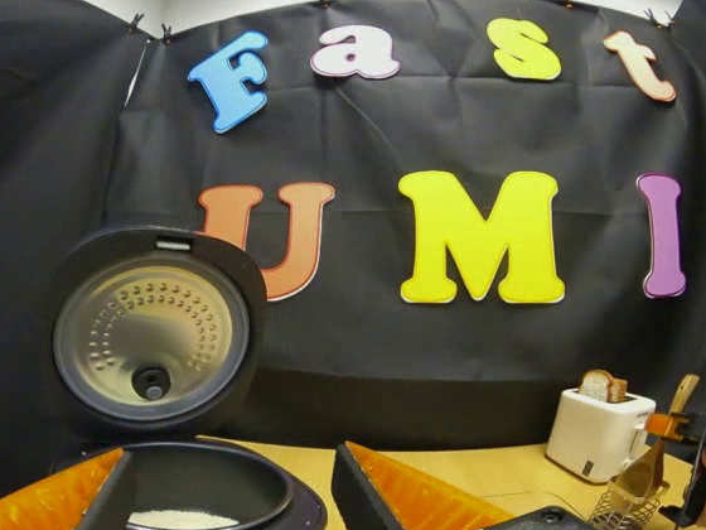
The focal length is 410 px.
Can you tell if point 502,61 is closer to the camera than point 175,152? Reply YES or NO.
YES
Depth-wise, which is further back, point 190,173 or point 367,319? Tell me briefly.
Point 190,173 sits farther back.
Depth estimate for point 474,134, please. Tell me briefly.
29.6 inches from the camera.
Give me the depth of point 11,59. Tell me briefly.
Maybe 22.1 inches.
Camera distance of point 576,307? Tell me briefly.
The camera is 26.8 inches from point 576,307.
